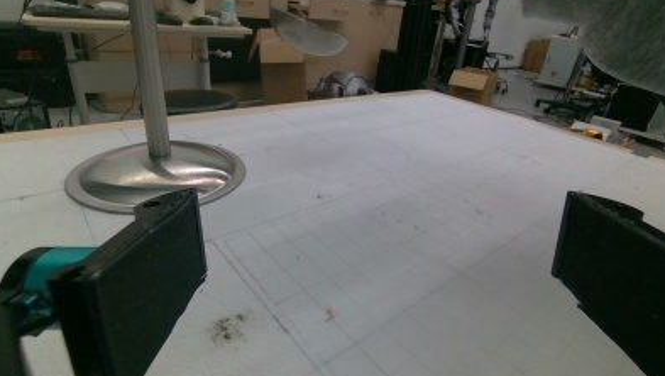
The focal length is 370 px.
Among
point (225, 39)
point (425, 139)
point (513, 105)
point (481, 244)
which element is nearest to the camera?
point (481, 244)

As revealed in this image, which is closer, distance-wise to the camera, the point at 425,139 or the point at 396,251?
the point at 396,251

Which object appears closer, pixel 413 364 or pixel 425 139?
pixel 413 364

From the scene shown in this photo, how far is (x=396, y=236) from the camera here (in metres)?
0.290

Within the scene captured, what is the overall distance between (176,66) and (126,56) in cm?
29.1

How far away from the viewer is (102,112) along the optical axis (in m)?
1.975

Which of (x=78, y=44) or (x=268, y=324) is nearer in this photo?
(x=268, y=324)

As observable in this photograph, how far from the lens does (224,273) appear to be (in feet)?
0.761

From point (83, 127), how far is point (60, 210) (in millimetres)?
196

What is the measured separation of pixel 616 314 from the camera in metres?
0.073

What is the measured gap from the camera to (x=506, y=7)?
13.204ft

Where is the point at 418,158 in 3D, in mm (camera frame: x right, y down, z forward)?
(105, -36, 444)

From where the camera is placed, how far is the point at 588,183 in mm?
426

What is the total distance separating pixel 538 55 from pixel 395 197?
472.9cm

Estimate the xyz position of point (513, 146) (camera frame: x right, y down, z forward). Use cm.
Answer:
(26.3, -6.0, 52.4)

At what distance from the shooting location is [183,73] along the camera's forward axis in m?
2.011

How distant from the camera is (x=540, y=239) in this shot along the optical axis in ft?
1.003

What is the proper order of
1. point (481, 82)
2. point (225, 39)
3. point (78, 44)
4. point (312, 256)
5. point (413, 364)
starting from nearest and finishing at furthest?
point (413, 364)
point (312, 256)
point (78, 44)
point (225, 39)
point (481, 82)

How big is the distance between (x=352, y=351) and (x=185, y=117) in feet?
1.344

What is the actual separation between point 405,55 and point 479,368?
112.12 inches

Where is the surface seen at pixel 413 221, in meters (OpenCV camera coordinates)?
(0.069, 0.028, 0.311)

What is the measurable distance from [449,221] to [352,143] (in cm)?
19.0

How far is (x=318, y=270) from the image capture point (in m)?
0.244
